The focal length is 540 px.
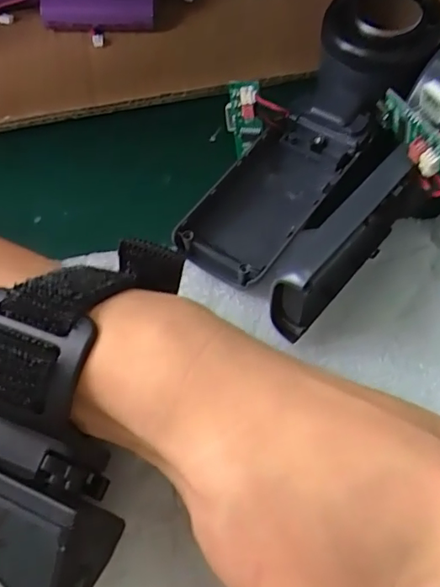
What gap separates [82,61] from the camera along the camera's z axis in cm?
30.7

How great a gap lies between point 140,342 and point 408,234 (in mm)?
149

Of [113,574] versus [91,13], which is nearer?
[113,574]

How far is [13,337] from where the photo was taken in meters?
0.144

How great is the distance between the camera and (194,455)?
13.0 cm

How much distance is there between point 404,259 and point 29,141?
20.9 centimetres

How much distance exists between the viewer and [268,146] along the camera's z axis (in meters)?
0.251

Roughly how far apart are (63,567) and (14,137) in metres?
0.229

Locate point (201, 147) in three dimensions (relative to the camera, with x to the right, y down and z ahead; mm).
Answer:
(-11, -89, 330)

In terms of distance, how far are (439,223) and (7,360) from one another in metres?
0.193

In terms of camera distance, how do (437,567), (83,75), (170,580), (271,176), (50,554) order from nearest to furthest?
(437,567), (50,554), (170,580), (271,176), (83,75)

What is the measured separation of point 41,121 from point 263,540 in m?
0.245

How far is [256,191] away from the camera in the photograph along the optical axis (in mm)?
242

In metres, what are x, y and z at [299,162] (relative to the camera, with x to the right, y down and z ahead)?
(0.037, -0.061, 0.251)

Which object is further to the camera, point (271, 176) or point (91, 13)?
point (91, 13)

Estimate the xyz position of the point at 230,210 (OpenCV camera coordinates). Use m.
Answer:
(0.004, -0.037, 0.238)

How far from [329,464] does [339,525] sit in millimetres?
13

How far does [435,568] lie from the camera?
12.0 centimetres

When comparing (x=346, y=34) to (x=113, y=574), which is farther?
(x=346, y=34)

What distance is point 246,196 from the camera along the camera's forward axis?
0.241 meters

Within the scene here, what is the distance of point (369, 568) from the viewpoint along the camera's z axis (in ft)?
0.404

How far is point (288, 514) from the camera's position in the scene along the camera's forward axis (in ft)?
0.405

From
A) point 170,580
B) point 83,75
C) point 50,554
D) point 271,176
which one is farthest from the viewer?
point 83,75
